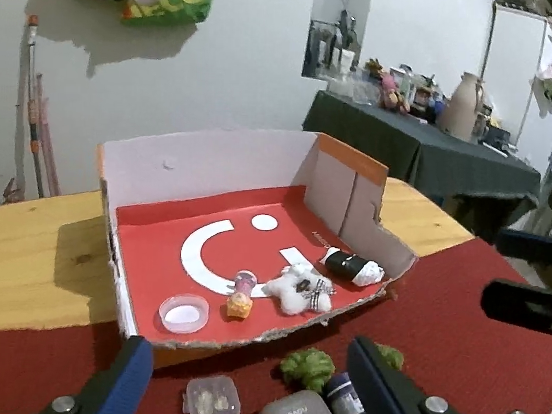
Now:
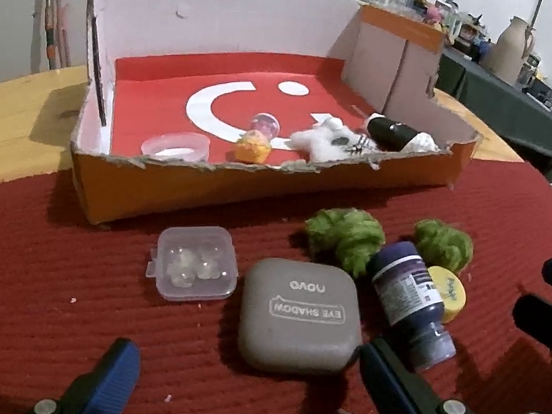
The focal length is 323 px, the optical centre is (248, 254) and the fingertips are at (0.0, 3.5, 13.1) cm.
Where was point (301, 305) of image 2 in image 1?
out of view
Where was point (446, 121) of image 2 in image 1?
[389, 247]
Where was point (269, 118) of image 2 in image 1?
[248, 275]
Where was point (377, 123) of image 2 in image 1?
[332, 261]
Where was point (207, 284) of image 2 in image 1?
[222, 413]
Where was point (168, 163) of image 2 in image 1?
[191, 346]
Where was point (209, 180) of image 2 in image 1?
[216, 351]
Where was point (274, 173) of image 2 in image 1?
[257, 343]
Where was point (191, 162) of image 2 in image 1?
[206, 344]
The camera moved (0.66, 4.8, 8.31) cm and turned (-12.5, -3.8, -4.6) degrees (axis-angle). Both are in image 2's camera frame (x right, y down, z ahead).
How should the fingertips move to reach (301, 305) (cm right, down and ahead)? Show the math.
In image 1: out of view, so can't triangulate
Depth ~ 12.1 cm
Right of the camera = (x - centre x) * depth / focal length = (301 - 248) * 12.1 / 323 = 2.0 cm
Down from the camera = (y - centre y) * depth / focal length = (305 - 254) * 12.1 / 323 = 1.9 cm
Offset = (right, down, depth) - fingertips = (2.0, 1.9, 12.1) - (0.0, 3.5, 13.1) = (2.0, -1.6, -1.0) cm
Is that point where the fingertips would close? maybe
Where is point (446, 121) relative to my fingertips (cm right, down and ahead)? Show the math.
In image 1: (389, 247)
Lens distortion: too large to triangulate
Depth ~ 22.1 cm
Right of the camera ~ 16.9 cm
Down from the camera ~ -11.4 cm
Offset = (right, down, depth) - fingertips = (16.9, -11.4, 22.1) - (0.0, 3.5, 13.1) = (16.9, -14.9, 9.0) cm
Is that point where the fingertips would close? no
